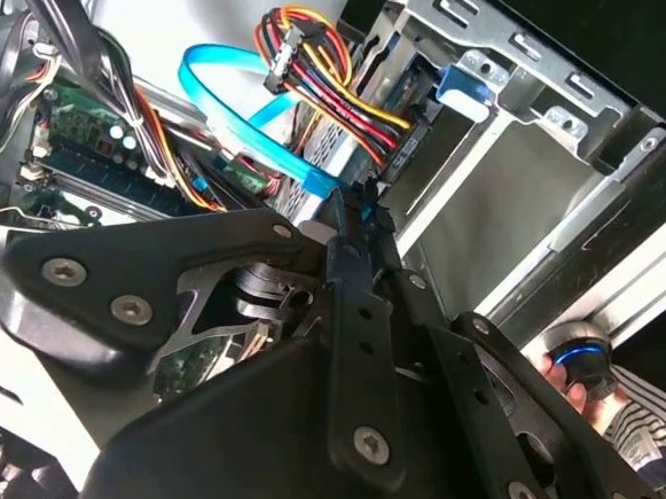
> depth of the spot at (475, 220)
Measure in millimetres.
about 253 mm
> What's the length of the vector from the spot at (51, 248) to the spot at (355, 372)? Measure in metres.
about 0.054 m
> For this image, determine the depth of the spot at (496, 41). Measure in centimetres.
about 12.5 cm
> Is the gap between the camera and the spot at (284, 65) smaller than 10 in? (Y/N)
Y
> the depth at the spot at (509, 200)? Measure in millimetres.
about 230 mm
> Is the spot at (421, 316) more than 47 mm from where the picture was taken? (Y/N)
Y
